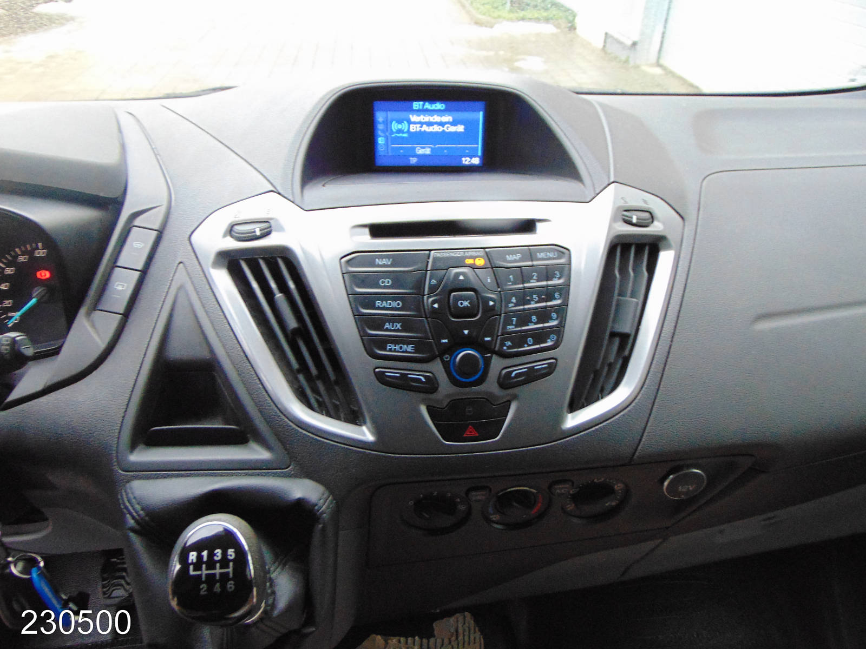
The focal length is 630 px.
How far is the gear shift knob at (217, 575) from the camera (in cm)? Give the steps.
Edge pixels: (219, 513), (219, 624)
True size ≈ 7.4 cm
Size in the image = 624 − 513 = 111 px
Distance from the camera = focal length × true size ÷ size in the image = 630 × 7.4 ÷ 111 = 42.0 cm
